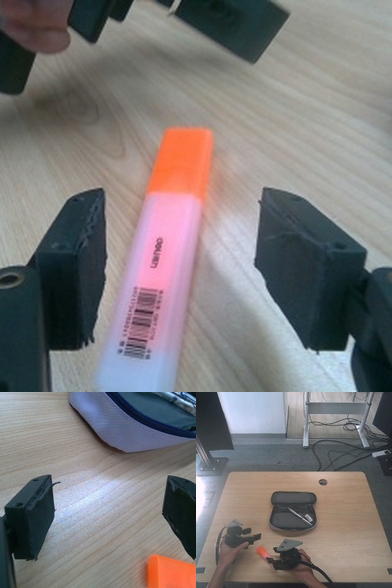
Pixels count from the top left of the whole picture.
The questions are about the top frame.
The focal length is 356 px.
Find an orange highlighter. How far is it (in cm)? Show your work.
Location: (167, 245)
Edges: (130, 256), (192, 267)
Size in the image = √((192 − 130)² + (267 − 256)²) = 63 px
True size ≈ 2.3 cm
Depth = focal length × true size / size in the image = 356 × 2.3 / 63 = 13.0 cm
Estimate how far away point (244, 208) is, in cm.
15.4
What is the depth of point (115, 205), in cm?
17.0
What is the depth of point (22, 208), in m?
0.180
